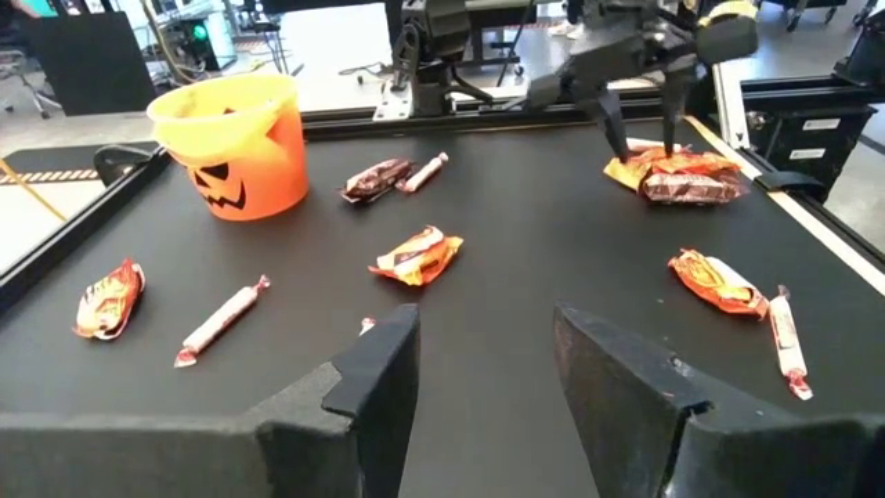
> Would moving the orange-red packet seen at (412, 263) a bit to the left, as the camera sees it, bring it sideways closer to the orange packet seen at (108, 299)?
yes
> Suppose a calibration error shifted a marker from the orange-red packet seen at (412, 263) to the orange packet seen at (108, 299). In which direction is the shift, left or right?
left
